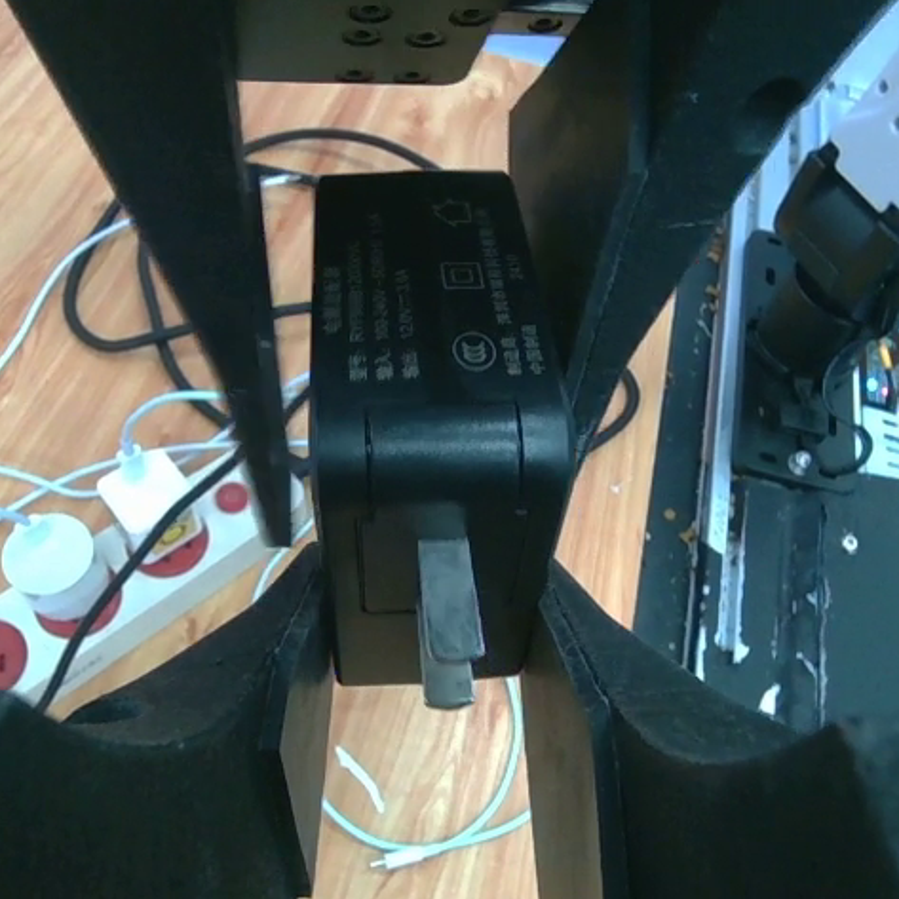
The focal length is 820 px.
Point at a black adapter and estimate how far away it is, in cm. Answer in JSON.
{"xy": [445, 457], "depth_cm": 9.2}
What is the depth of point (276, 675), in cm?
8.6
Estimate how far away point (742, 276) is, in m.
0.543
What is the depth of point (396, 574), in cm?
10.5
